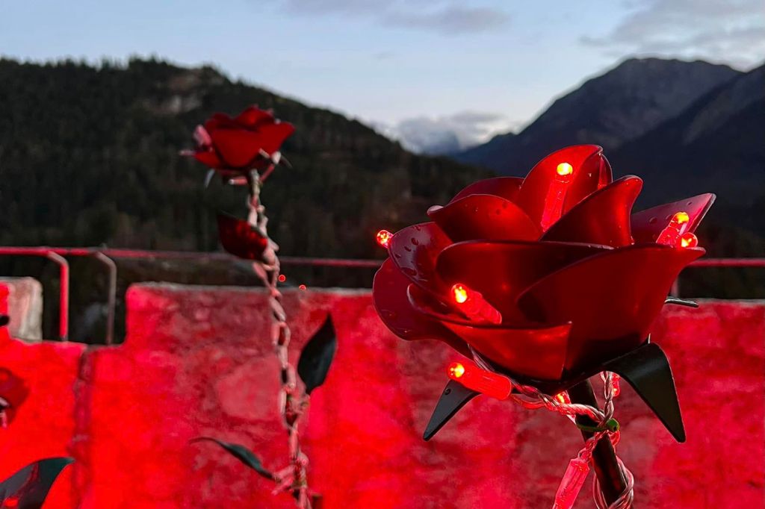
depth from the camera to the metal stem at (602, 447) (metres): 0.39
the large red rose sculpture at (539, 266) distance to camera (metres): 0.37
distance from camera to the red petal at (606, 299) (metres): 0.37
